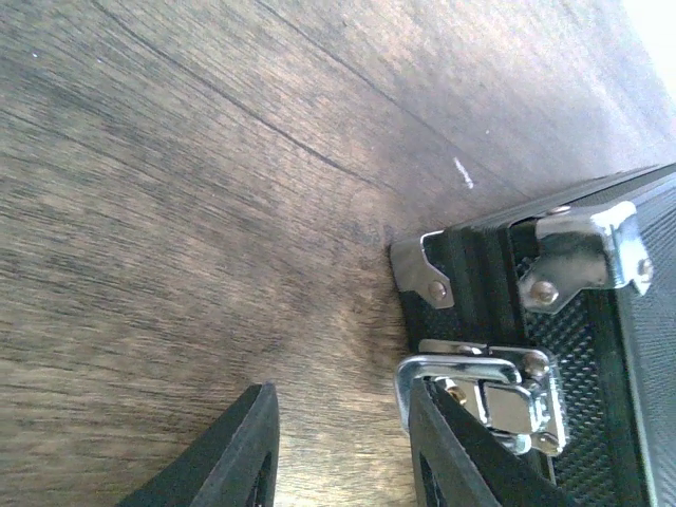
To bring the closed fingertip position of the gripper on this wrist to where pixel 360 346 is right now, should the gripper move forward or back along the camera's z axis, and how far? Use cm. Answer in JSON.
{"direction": "forward", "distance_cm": 2.7}

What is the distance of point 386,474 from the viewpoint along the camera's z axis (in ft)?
0.409

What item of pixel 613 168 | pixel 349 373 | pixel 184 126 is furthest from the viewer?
pixel 613 168

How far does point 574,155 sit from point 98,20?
241 mm

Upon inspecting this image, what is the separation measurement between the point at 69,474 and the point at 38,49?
79 millimetres

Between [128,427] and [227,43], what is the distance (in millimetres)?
90

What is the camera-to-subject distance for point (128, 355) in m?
0.083

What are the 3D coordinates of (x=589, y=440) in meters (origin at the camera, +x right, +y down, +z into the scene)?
(0.057, 0.042, 0.093)

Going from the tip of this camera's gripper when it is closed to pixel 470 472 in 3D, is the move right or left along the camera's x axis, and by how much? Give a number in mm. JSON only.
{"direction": "right", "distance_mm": 17}

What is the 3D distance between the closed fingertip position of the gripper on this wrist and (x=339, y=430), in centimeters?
2.4

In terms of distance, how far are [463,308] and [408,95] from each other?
7.9 centimetres

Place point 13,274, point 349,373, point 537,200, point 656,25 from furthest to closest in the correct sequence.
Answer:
point 656,25
point 537,200
point 349,373
point 13,274

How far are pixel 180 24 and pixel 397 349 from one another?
10.6 cm

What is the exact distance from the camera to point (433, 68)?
0.156 m

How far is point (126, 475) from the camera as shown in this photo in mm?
81

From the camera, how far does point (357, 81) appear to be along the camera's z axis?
13.0 cm

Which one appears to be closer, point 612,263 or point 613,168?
point 612,263

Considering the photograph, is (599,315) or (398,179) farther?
(398,179)

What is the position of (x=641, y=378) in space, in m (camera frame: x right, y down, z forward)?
(0.066, 0.027, 0.089)

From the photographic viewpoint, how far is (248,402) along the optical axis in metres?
0.080

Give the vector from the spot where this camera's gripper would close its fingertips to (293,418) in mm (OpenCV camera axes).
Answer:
(-13, 7, 11)

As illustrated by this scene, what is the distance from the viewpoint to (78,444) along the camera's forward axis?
7.6cm

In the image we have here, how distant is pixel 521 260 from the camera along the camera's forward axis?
3.83 inches

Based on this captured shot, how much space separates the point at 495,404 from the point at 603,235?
47 millimetres

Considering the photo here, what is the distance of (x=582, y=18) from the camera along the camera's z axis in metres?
0.265

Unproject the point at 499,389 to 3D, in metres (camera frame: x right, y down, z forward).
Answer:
(0.038, 0.032, 0.099)

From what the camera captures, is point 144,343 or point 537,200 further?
point 537,200
